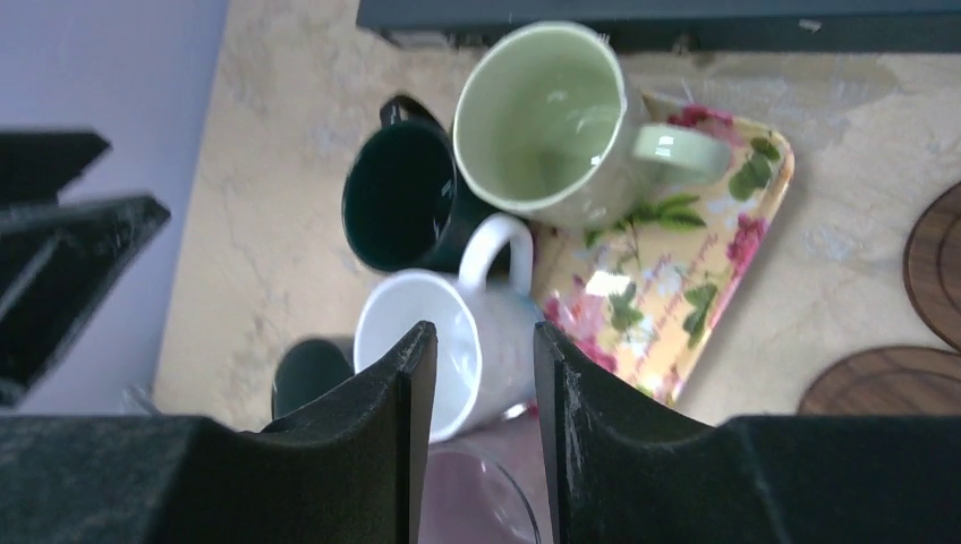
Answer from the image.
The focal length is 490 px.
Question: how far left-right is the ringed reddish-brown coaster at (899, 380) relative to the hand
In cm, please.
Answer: right 18.5 cm

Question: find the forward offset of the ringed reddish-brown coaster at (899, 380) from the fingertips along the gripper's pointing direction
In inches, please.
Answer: 0.8 in

